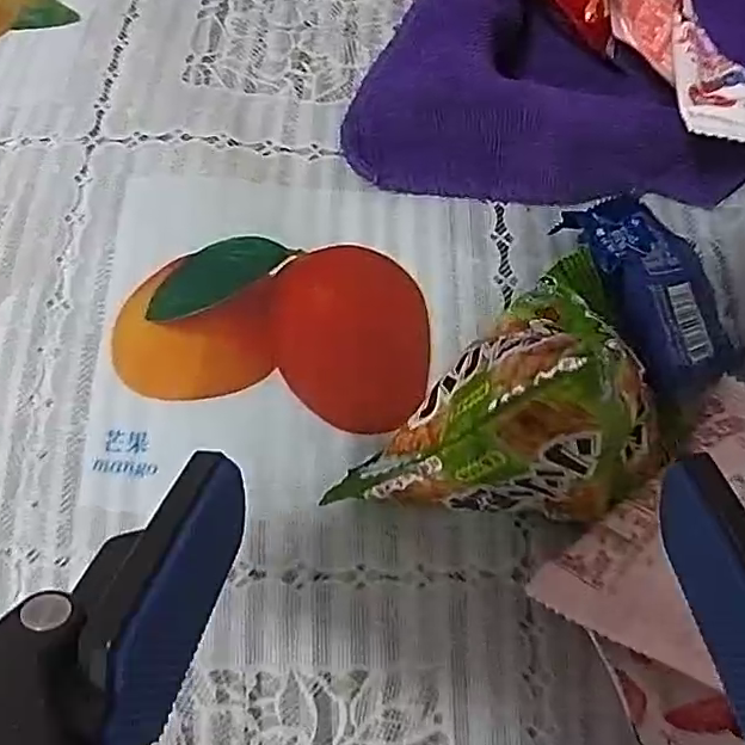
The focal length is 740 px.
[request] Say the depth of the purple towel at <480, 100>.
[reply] Looks like 18.8 centimetres.
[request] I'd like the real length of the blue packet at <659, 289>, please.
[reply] I make the blue packet at <659, 289> about 5.7 centimetres.
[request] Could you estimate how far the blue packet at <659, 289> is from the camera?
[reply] It's roughly 18.0 centimetres from the lens.
